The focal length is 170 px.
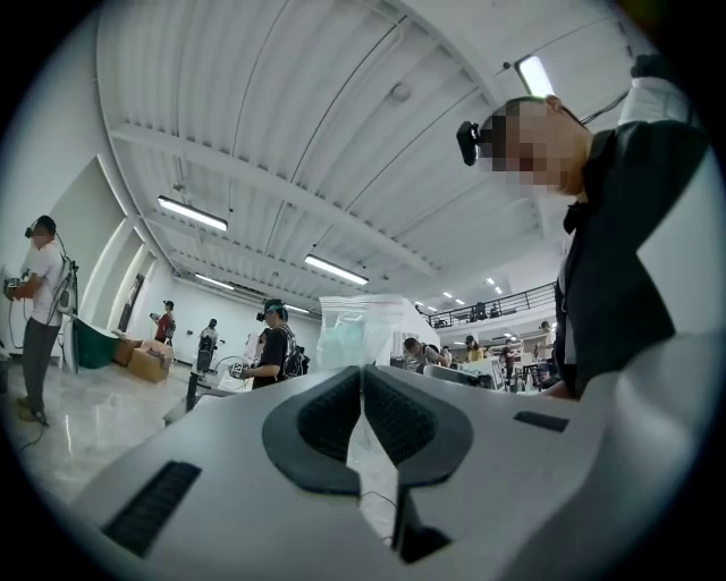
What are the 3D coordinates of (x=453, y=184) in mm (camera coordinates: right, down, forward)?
(1031, -1098, 1576)

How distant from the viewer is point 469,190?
1594 mm

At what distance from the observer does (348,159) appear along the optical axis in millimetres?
1472

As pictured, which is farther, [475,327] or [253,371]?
[475,327]

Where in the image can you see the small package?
[361, 330]

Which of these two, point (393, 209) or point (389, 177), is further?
point (393, 209)

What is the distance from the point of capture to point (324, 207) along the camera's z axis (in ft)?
6.31

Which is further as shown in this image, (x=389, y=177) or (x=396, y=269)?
(x=396, y=269)

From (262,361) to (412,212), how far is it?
88.35 inches

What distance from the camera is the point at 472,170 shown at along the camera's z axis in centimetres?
137.9

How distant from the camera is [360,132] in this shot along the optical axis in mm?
1215

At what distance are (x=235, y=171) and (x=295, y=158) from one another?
0.68 meters

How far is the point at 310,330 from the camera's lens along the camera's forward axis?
482.2cm

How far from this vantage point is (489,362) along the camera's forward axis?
0.23 m

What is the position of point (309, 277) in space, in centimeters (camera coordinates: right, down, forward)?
(-115.1, -15.7, 382.0)

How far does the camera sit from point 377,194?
1839 mm

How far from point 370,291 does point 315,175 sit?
10.403 feet

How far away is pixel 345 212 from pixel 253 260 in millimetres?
2249
